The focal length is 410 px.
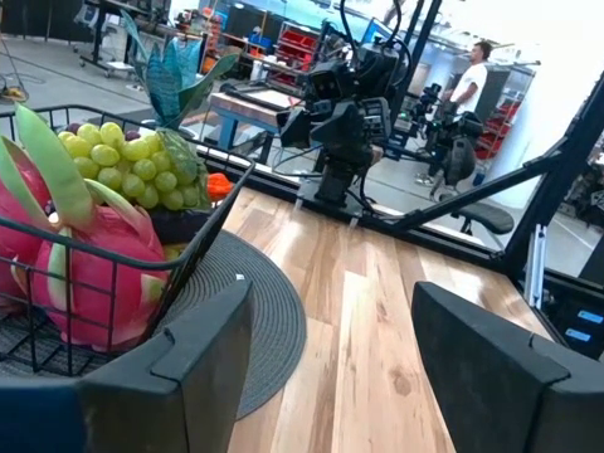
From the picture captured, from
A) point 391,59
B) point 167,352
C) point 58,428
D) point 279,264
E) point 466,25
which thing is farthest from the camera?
point 466,25

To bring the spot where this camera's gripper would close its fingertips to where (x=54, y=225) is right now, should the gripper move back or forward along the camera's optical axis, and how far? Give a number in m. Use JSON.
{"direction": "forward", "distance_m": 0.120}

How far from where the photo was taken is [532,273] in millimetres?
690

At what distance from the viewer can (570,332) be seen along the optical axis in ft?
2.471

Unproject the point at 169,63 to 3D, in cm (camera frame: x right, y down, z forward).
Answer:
(-20.1, -24.6, 61.6)

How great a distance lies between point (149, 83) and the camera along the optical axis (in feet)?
2.043

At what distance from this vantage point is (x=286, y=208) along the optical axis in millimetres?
721

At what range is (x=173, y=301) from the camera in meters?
0.352

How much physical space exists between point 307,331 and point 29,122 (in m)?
0.301

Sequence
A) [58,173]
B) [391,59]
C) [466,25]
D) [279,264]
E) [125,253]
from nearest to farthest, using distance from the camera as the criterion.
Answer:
[58,173] → [125,253] → [279,264] → [391,59] → [466,25]

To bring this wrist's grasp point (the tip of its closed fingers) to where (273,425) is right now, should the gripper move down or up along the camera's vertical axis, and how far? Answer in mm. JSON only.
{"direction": "down", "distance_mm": 127}

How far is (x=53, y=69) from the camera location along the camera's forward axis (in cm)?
434.2

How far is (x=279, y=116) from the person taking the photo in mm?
665

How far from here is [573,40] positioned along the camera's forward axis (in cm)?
399.3

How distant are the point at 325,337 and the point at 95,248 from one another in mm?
261

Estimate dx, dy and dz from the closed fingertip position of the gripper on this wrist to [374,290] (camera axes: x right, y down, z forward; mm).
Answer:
(86, 64, 433)

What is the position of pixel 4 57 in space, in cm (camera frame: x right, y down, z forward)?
(-301.0, -171.2, 410.3)

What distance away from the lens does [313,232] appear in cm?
65.7

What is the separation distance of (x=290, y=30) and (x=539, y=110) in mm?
2758

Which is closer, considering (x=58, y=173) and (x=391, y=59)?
(x=58, y=173)

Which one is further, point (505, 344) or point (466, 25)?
point (466, 25)

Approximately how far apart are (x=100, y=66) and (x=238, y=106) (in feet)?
14.416

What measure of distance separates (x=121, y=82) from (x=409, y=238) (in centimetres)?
506.0

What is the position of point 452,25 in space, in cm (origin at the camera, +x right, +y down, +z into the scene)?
(159.2, -212.5, 430.2)

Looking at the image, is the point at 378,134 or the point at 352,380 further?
the point at 378,134

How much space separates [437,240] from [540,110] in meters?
4.392

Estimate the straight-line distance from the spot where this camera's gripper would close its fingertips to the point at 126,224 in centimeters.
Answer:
19.2
